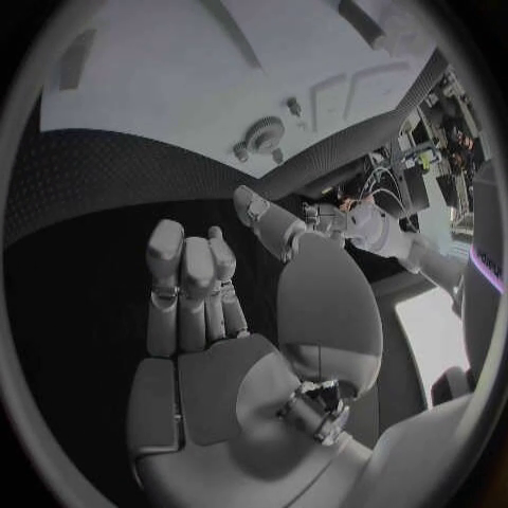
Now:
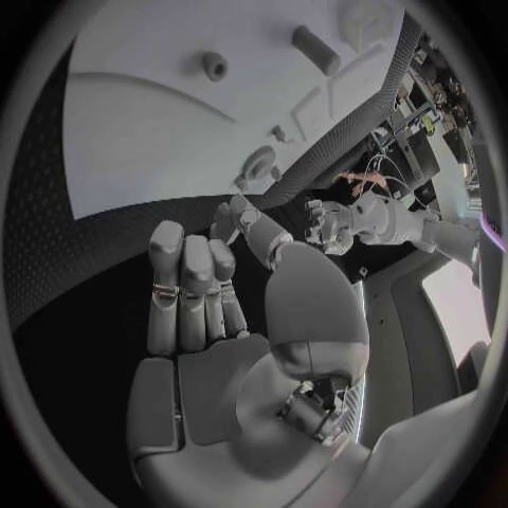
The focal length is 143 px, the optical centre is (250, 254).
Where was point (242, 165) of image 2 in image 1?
[246, 130]
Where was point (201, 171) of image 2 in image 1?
[201, 117]
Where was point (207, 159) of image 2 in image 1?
[213, 103]
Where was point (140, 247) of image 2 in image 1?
[112, 198]
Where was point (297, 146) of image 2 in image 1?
[306, 134]
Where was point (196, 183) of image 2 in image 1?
[192, 131]
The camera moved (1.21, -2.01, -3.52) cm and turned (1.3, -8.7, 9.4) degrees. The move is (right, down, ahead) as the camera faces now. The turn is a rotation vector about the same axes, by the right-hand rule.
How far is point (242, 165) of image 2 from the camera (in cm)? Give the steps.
Match in image 1: (246, 130)
Lens distortion: too large to triangulate
Depth by eye ≈ 20.8 cm
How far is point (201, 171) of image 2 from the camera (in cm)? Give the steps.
Match in image 1: (201, 117)
Lens distortion: too large to triangulate
Depth by eye ≈ 16.5 cm
